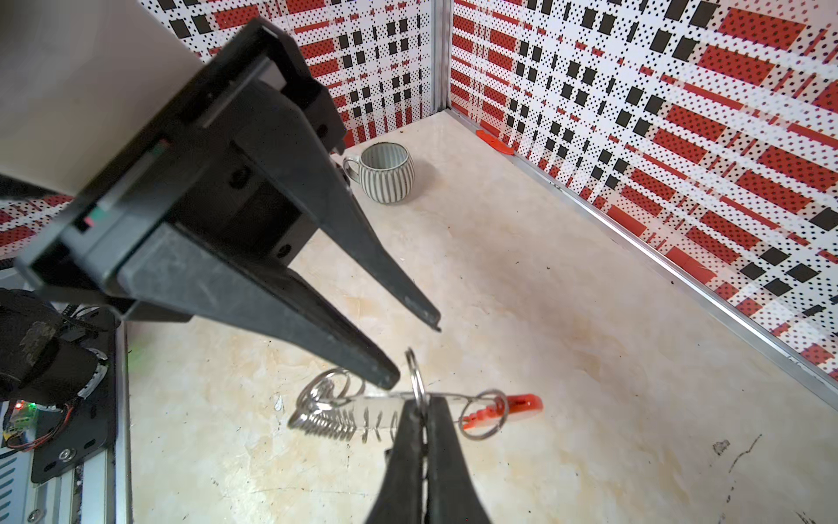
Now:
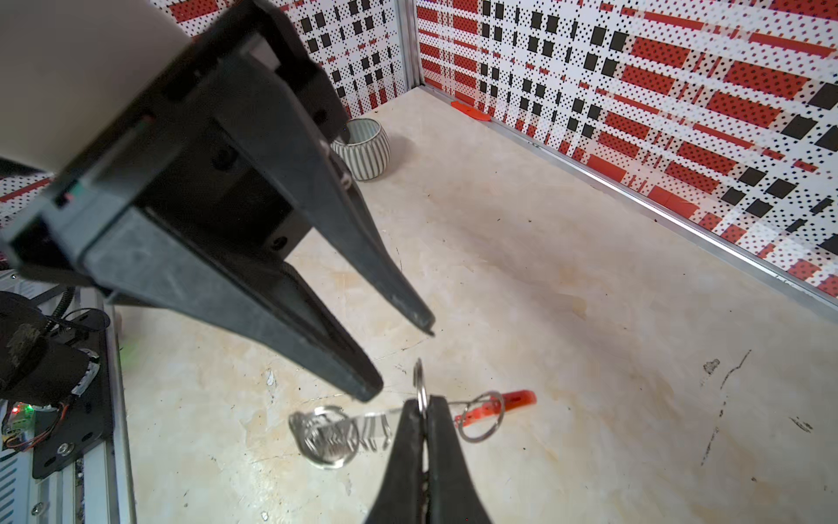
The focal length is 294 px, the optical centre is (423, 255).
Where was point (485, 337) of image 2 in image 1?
[497, 386]
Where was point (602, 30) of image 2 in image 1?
[639, 92]
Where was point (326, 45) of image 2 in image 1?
[360, 62]
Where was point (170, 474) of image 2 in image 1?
[170, 494]
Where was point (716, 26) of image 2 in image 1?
[755, 110]
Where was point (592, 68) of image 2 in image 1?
[624, 125]
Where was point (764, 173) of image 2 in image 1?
[786, 255]
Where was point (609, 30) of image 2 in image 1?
[646, 92]
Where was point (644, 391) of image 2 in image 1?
[652, 464]
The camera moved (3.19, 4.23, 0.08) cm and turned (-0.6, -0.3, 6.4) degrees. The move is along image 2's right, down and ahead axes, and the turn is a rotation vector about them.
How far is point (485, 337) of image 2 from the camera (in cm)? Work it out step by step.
Same point in image 1: (497, 386)
Lens distortion: small, but non-square pixels can throw off triangulation
Estimated depth ≈ 36.4 cm
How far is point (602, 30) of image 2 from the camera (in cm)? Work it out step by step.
Same point in image 1: (639, 92)
Lens distortion: small, but non-square pixels can throw off triangulation
Estimated depth ≈ 42.5 cm
